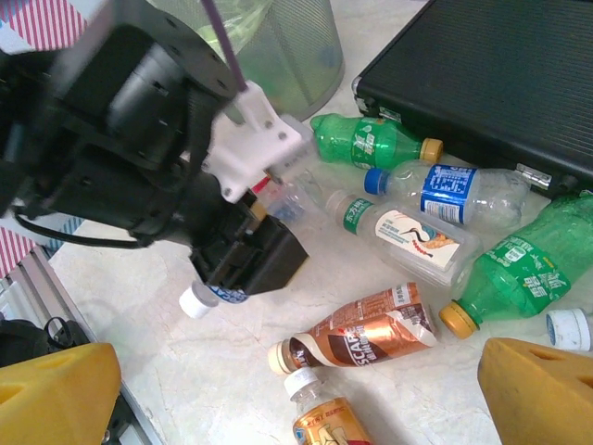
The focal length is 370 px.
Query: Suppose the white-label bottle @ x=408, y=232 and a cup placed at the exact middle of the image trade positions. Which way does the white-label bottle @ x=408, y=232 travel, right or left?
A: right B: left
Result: B
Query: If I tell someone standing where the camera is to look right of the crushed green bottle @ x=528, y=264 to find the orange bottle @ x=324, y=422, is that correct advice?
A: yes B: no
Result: B
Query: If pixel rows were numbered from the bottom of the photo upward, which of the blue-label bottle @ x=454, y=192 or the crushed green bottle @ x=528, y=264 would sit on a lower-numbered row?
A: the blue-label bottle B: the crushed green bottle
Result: B
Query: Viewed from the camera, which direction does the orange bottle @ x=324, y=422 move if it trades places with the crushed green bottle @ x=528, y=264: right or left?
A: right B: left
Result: A
